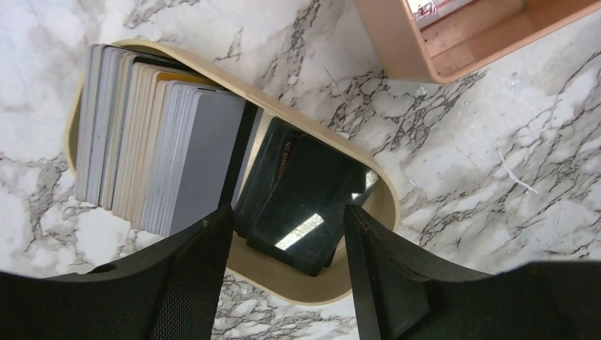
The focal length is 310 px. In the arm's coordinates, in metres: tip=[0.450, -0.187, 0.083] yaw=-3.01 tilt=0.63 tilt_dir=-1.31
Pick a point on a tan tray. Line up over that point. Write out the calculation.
Tan tray: at (303, 290)
Spot straight below the gripper: (297, 186)
Offset right in the image ≈ 0.005 m
Offset up in the image ≈ -0.065 m
Image right, in the arm's axes = (cos(yaw), sin(yaw)) = (cos(-3.01), sin(-3.01)) = (-0.991, -0.131)
Image up, in the arm's axes = (-sin(yaw), cos(yaw)) = (0.131, -0.991)
Move = offset right · image right + offset up · image up = 0.005 · (-0.991, -0.131) + (-0.065) · (0.131, -0.991) = (-0.013, 0.064) m
New position = tip + move = (0.450, -0.187) + (-0.013, 0.064) = (0.437, -0.123) m
Length of the move = √((-0.013)² + 0.064²) = 0.065 m
Already lined up (within 0.02 m)? 0.065 ≥ 0.02, so no
